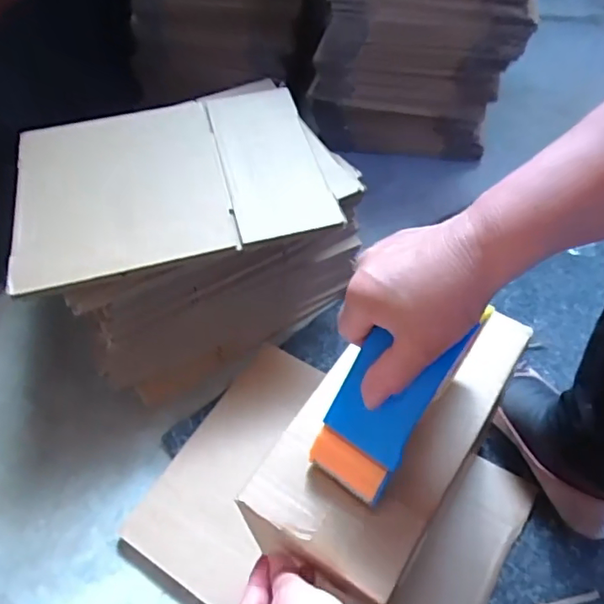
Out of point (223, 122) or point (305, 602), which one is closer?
point (305, 602)

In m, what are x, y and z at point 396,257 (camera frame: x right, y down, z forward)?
(0.058, -0.028, 0.337)

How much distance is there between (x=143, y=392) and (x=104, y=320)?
0.117 meters

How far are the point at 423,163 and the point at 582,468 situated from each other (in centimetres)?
63.1

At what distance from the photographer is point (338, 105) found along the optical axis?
96.4cm

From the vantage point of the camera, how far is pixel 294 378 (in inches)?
28.15

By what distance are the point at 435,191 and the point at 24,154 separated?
65.9 centimetres

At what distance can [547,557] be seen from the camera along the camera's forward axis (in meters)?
0.574

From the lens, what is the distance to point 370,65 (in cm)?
89.4

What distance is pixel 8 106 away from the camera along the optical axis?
2.480 feet

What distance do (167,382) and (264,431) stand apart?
15.8 centimetres

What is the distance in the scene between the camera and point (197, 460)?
2.166ft

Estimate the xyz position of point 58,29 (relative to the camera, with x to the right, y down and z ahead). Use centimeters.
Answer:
(-40.9, -45.8, 91.6)

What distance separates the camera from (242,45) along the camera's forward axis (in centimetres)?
102.2

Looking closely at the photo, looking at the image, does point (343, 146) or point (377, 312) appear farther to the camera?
point (343, 146)

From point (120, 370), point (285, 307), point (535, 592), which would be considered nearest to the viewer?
point (535, 592)

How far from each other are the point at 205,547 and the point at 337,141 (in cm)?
73.6

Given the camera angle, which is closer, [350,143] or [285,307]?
[285,307]

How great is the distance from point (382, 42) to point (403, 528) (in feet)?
2.431

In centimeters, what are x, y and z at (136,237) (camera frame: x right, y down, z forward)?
(-19.2, -7.5, 63.2)

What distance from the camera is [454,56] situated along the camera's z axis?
33.36 inches

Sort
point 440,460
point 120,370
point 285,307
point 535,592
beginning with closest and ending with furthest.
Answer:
point 440,460, point 535,592, point 120,370, point 285,307

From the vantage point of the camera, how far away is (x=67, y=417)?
0.725m
